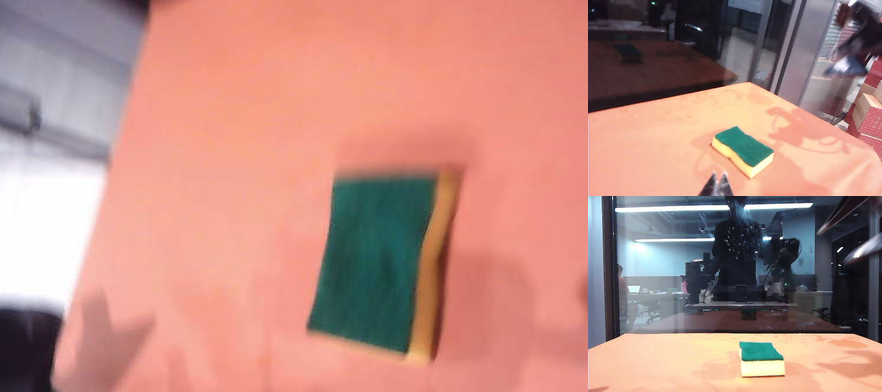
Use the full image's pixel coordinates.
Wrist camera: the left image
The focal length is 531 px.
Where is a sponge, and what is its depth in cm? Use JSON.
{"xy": [380, 266], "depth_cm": 30.0}
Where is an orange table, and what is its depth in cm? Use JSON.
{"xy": [259, 126], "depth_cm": 44.8}
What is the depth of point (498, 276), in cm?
28.3
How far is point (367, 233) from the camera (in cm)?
31.2
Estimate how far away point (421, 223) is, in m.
0.29
